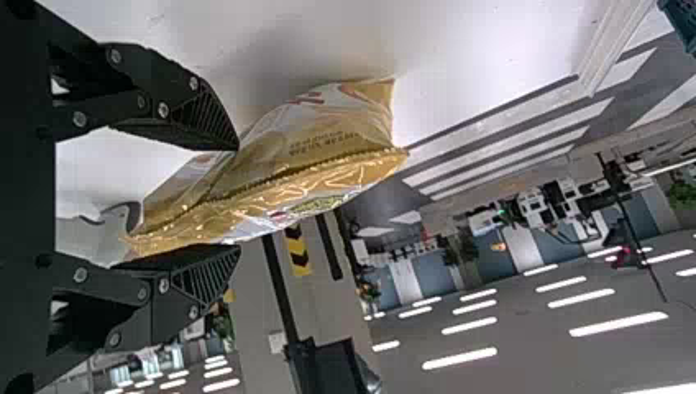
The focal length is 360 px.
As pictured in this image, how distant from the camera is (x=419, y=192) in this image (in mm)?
5147

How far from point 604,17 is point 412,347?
8.12 metres

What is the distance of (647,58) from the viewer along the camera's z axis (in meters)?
2.70

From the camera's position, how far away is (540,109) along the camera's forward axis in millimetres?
3146

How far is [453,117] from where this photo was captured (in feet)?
1.78

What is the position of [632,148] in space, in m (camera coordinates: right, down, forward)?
(4.852, -0.817, 6.139)

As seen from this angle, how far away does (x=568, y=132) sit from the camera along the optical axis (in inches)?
169.89

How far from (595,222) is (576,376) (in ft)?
25.01

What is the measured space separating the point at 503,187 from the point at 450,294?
8.15 m

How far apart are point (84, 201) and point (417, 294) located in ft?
48.33

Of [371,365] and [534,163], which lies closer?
[371,365]

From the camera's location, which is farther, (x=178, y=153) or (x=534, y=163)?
(x=534, y=163)

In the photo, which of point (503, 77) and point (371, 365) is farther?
point (371, 365)

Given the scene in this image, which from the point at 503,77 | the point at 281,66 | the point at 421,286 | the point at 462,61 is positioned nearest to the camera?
the point at 281,66

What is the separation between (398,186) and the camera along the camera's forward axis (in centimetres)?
434.9

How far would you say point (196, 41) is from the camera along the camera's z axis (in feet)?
0.84

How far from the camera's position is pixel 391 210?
6.04 meters

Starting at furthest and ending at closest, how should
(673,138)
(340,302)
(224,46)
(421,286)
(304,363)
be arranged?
(421,286), (673,138), (340,302), (304,363), (224,46)

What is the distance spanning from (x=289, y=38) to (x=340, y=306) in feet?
8.43

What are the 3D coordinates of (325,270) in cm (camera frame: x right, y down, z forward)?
(-20.8, 55.9, 267.3)

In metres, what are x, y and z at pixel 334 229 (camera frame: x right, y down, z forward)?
(-0.170, 0.293, 3.120)

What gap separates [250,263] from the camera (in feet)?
8.31

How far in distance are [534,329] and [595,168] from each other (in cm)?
291.9
